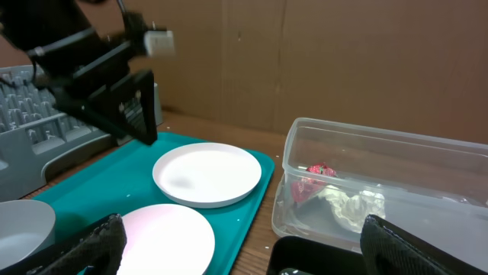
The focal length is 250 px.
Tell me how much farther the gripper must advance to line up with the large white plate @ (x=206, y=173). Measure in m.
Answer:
Something like 0.305 m.
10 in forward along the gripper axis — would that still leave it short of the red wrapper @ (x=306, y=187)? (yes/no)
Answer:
no
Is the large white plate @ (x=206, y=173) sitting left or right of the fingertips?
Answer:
From what I can see, left.
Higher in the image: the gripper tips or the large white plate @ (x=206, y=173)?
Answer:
In the image, the large white plate @ (x=206, y=173) appears higher than the gripper tips.
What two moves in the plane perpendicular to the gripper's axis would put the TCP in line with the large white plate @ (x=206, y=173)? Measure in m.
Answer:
It's 0.066 m to the left and 0.173 m down.
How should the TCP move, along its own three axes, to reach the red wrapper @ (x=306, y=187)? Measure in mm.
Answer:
The TCP reaches the red wrapper @ (x=306, y=187) after a tool-frame translation of 77 mm to the right, 111 mm down and 178 mm forward.
